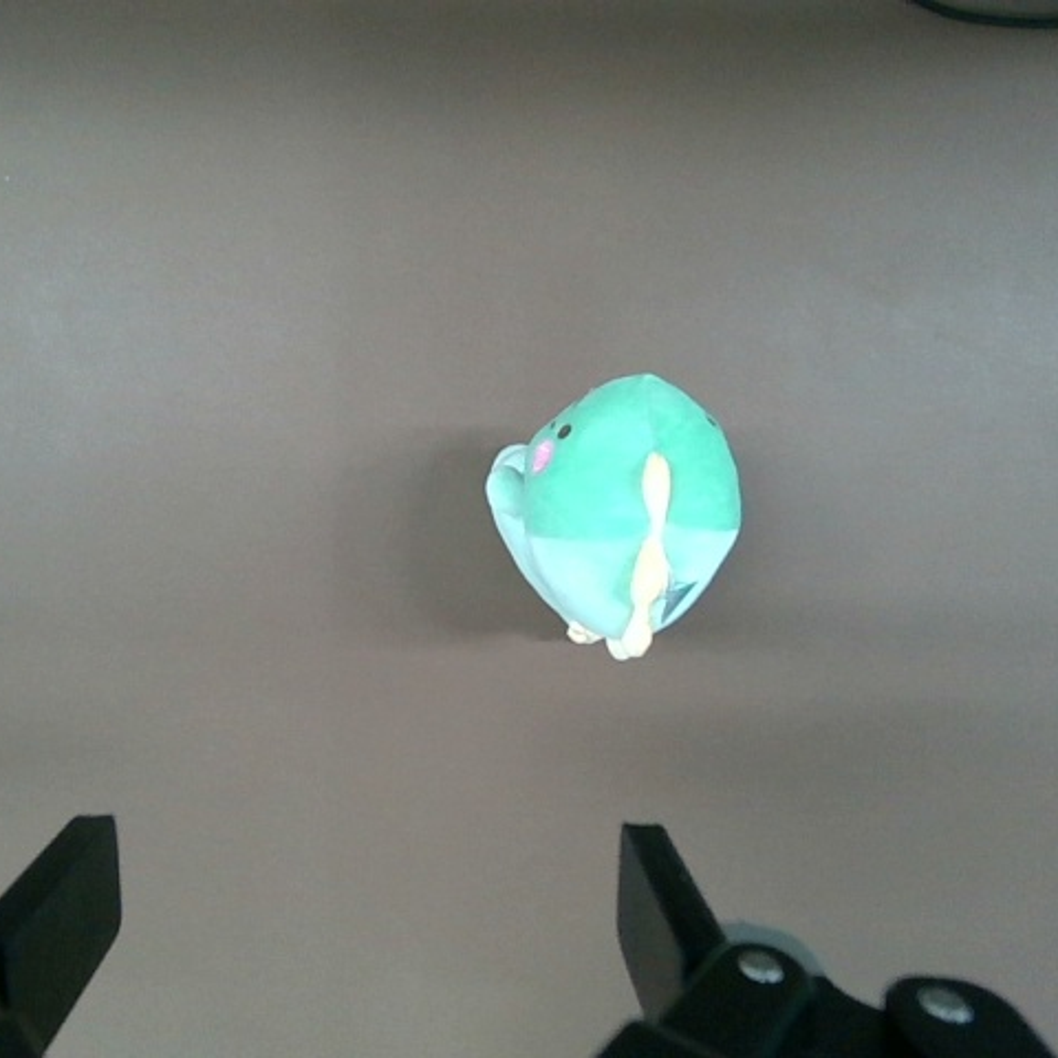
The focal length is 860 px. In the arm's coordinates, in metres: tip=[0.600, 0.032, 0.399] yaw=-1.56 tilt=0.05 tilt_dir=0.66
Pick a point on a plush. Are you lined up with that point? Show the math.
Plush: at (616, 512)
Going straight down, the gripper lands at: (430, 577)
Error right in the picture ≈ 0.089 m
Error up in the picture ≈ 0.051 m
Picture right, in the arm's axes = (cos(yaw), sin(yaw)) = (cos(-1.56), sin(-1.56)) = (0.011, -1.000)
Picture up, in the arm's axes = (-sin(yaw), cos(yaw)) = (1.000, 0.011)
Move = error right × picture right + error up × picture up = 0.089 × (0.011, -1.000) + 0.051 × (1.000, 0.011) = (0.052, -0.088) m
Target = tip + move = (0.600, 0.032) + (0.052, -0.088) = (0.652, -0.056) m
Length of the move = √(0.052² + (-0.088)²) = 0.102 m
Lined up (within 0.02 m)? 0.102 ≥ 0.02, so no
